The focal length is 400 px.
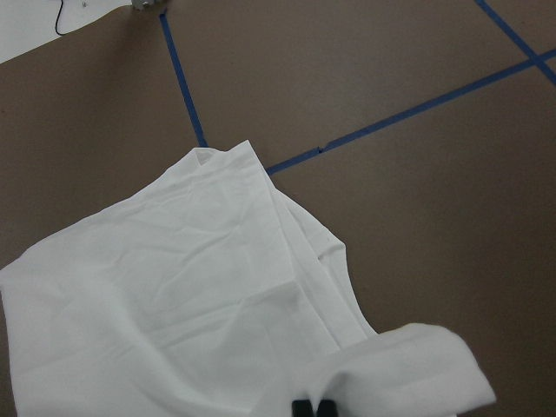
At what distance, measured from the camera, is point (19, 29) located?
27.85 inches

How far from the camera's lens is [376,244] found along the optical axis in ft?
1.279

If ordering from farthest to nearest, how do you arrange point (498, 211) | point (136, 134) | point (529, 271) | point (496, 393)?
point (136, 134)
point (498, 211)
point (529, 271)
point (496, 393)

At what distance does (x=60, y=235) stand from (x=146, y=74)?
0.854ft

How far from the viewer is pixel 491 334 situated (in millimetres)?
334

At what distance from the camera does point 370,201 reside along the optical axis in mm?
413

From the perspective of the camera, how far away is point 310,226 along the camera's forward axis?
0.411 metres

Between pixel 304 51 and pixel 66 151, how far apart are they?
0.345m

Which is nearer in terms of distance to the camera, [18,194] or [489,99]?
[489,99]

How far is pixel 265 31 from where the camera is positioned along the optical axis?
56.8 centimetres

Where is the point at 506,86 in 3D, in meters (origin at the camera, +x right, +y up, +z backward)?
(0.251, 0.134, -0.444)

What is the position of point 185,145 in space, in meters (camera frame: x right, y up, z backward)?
(-0.117, 0.077, -0.501)

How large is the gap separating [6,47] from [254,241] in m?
0.614

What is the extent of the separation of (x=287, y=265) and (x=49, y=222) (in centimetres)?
30.8

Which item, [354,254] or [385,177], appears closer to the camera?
[354,254]

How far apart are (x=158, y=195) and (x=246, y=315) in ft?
0.607

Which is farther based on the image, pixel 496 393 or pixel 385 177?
pixel 385 177

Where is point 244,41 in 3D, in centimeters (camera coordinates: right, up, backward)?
(-4.9, 23.5, -56.8)

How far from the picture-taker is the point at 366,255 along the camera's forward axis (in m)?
0.387

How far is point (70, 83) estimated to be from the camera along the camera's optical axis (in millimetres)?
605

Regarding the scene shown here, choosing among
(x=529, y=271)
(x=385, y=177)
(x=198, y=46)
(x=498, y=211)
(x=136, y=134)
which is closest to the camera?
(x=529, y=271)

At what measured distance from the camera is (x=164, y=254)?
1.398 ft

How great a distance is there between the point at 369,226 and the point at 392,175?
0.062m
